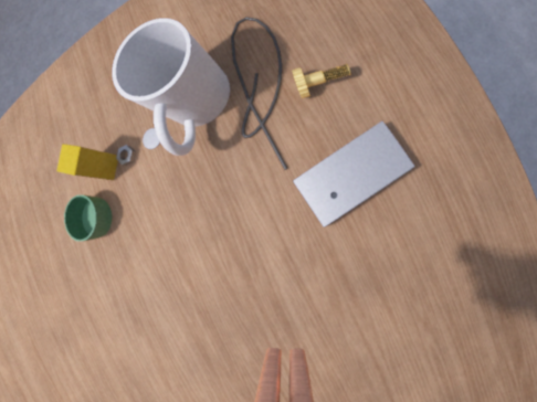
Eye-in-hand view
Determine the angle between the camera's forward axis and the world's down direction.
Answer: 13 deg.
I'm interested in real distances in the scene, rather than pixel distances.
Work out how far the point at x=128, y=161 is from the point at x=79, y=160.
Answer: 6.1 centimeters.
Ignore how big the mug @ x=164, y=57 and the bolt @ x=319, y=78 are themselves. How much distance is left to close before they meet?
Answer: 6.7 centimeters.
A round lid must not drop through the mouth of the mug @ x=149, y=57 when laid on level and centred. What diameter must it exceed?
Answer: 6.9 centimeters.
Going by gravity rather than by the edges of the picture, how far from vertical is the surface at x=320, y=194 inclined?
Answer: 90 deg.
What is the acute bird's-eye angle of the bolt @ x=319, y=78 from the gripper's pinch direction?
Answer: 17 deg.
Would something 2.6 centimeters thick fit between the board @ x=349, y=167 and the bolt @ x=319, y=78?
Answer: Yep.
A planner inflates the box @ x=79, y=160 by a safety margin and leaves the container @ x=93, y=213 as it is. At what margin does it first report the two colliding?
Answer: 2.1 centimeters.
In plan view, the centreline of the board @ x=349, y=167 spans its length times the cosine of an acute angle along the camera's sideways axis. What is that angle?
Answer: 34 deg.
